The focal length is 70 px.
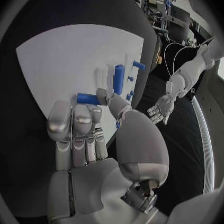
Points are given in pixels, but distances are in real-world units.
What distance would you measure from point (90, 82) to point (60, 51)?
0.239 ft

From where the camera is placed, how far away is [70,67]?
87 millimetres

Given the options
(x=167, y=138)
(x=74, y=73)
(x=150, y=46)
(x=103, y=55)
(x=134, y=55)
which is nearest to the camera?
(x=74, y=73)

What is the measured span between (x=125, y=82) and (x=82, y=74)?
0.18 m

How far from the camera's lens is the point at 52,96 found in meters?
0.08

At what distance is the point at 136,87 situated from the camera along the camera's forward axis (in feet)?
1.45

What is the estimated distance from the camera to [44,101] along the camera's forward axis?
7.1 cm

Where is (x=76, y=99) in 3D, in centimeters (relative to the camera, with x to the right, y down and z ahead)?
(-6.4, -1.9, 12.1)

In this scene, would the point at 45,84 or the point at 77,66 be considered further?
the point at 77,66

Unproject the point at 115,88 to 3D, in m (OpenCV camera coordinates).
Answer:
(0.009, -0.046, 0.172)

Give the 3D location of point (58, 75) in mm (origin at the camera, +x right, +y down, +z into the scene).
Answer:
(-72, -42, 78)

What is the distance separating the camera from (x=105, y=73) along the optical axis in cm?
15.4

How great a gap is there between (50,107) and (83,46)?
0.296 feet

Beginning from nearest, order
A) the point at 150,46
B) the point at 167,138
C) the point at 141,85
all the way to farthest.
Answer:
the point at 150,46 < the point at 141,85 < the point at 167,138

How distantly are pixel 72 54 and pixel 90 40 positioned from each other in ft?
0.12

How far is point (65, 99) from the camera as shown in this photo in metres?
0.10

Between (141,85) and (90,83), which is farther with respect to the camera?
(141,85)

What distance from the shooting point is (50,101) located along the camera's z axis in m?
0.08

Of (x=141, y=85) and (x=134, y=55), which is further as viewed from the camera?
(x=141, y=85)

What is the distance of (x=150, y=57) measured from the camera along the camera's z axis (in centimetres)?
45.7

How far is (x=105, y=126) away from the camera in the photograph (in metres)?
0.27

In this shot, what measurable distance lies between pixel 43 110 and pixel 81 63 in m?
0.08

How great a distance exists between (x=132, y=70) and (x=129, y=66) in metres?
0.04
